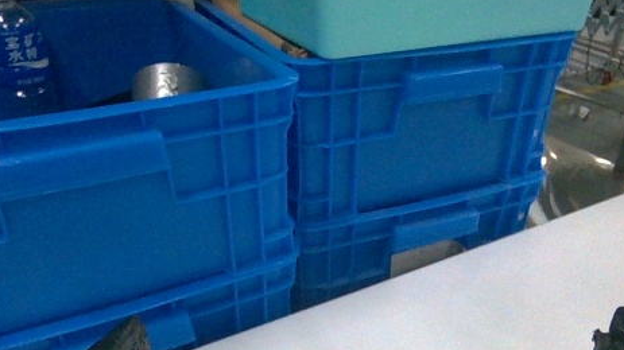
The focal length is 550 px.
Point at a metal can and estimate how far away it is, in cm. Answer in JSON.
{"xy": [167, 82], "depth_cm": 53.9}
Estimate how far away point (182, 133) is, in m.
0.37
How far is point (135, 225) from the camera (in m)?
0.39
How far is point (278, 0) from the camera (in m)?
0.48
